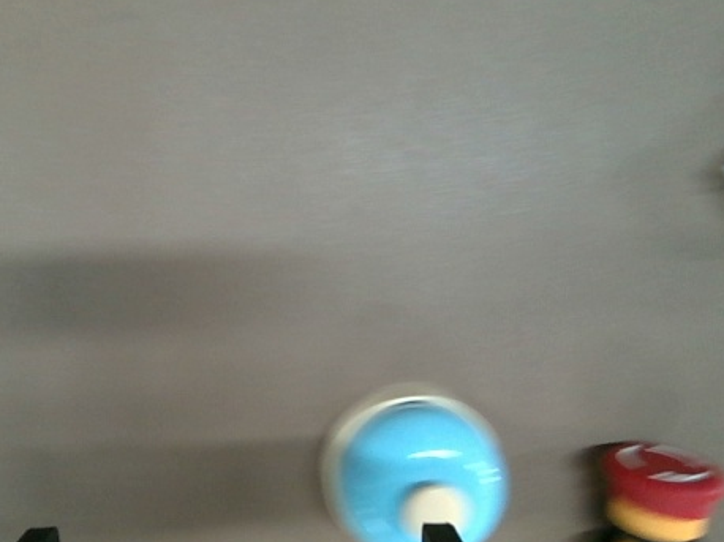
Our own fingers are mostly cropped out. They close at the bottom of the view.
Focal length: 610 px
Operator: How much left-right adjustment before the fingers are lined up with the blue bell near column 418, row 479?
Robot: About 5.7 cm to the right, I think.
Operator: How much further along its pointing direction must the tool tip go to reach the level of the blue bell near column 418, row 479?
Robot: The blue bell near column 418, row 479 is 4.0 cm ahead.
